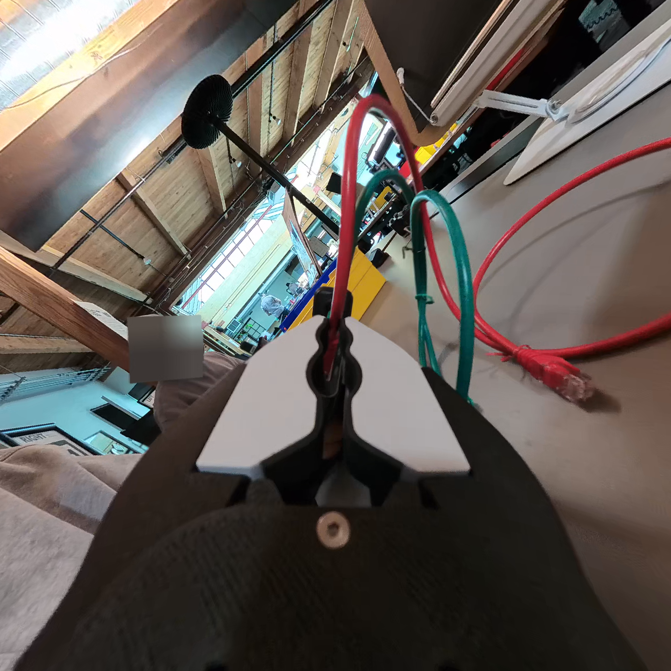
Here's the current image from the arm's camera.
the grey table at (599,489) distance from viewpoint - 0.112 m
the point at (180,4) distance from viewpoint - 2.098 m
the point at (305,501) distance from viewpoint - 0.275 m
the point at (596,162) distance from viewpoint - 0.262 m
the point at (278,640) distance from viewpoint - 0.039 m
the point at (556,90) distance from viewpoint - 1.563 m
